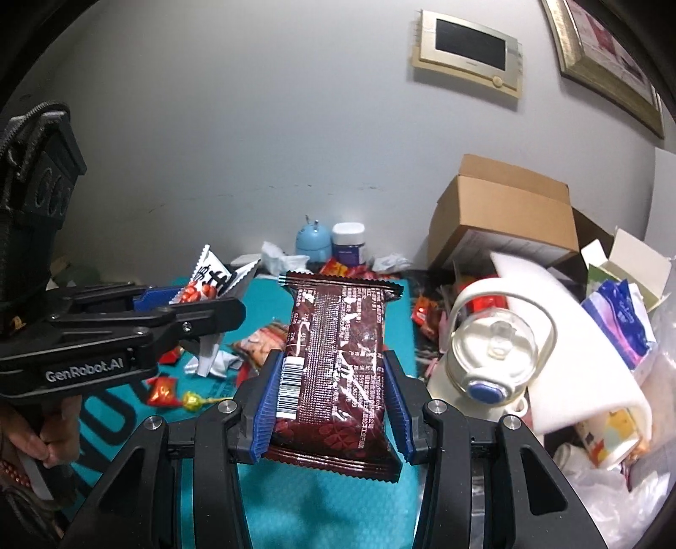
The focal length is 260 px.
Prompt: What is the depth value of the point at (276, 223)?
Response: Estimated at 61.5cm.

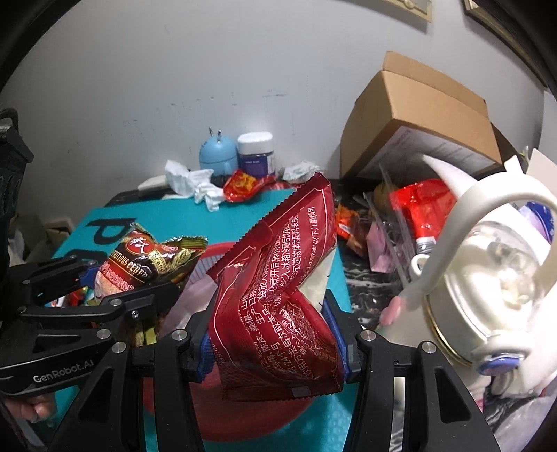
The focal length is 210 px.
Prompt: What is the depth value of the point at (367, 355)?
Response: Estimated at 6.5cm.

